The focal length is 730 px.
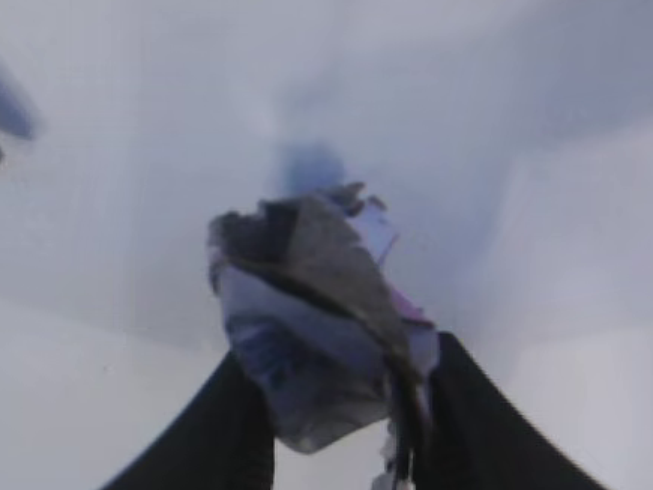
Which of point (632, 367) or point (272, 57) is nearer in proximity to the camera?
point (272, 57)

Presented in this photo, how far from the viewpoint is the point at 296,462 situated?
0.512 feet

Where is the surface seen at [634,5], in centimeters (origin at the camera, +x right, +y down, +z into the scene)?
(4.3, -3.4, 10.2)

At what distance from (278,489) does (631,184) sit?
0.314 feet

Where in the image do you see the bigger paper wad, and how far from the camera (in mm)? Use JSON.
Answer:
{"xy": [315, 337], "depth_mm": 96}

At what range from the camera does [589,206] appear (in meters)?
0.121

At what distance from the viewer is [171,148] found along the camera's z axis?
11.5 centimetres

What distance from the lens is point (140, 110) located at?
11.2cm

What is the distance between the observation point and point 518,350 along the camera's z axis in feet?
0.455

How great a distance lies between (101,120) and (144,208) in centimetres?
1.6

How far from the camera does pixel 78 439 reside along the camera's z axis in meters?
0.152

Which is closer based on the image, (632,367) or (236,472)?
(236,472)

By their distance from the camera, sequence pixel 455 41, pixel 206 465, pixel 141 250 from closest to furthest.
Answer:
pixel 206 465 < pixel 455 41 < pixel 141 250

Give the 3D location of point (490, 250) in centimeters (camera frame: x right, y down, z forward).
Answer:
(2.8, 0.1, 12.6)

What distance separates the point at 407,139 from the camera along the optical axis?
11.4 cm

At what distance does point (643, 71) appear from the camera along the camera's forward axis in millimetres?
107

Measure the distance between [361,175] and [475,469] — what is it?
0.052m
